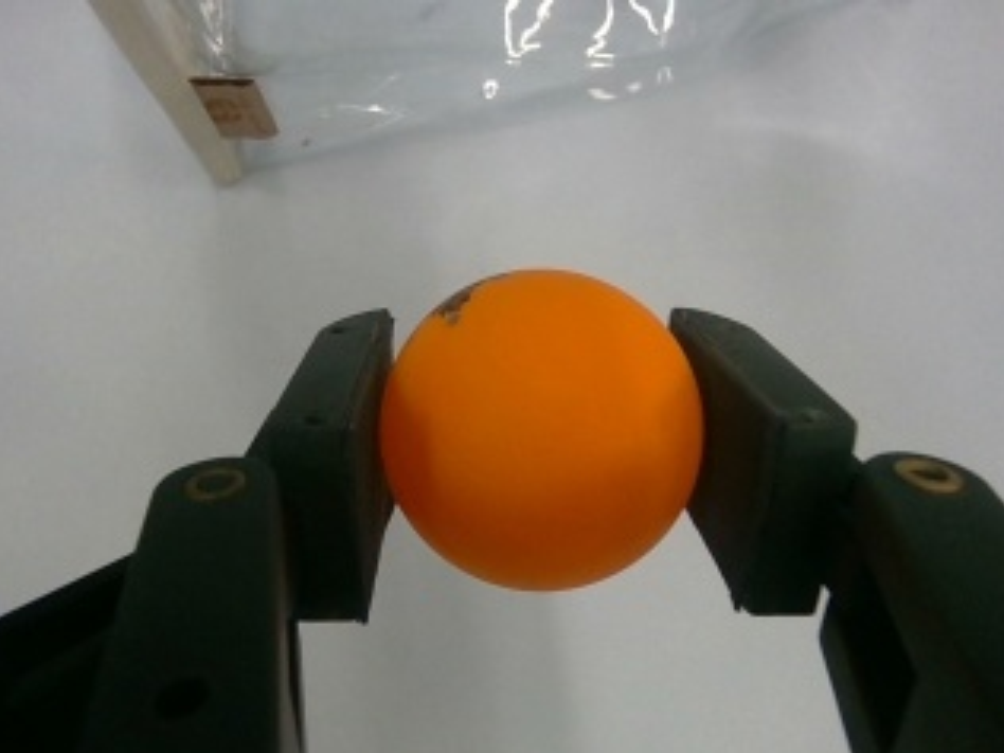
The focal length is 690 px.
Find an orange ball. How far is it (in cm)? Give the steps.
Pixel: (541, 411)
Edge pixels: (398, 358), (685, 502)
Span in the image = sqrt((685 - 398)^2 + (502 - 358)^2) = 321 px
True span ≈ 4.2 cm
Depth = focal length * true span / span in the image = 690 * 4.2 / 321 = 9.0 cm
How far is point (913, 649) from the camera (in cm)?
5.8
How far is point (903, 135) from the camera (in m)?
0.23
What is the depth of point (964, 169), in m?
0.23
